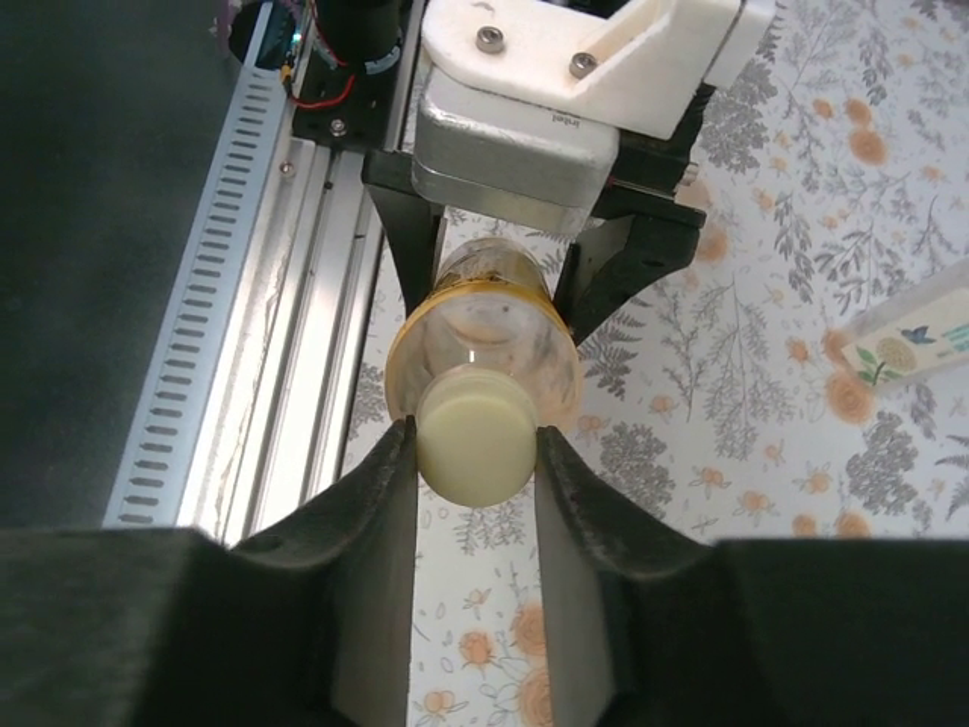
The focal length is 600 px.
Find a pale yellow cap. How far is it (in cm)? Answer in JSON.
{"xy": [476, 412], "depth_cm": 13.9}
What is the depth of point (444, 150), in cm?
12.3
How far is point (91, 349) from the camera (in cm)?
38.0
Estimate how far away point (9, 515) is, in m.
0.343
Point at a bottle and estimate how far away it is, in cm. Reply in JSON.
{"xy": [500, 349], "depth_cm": 18.2}
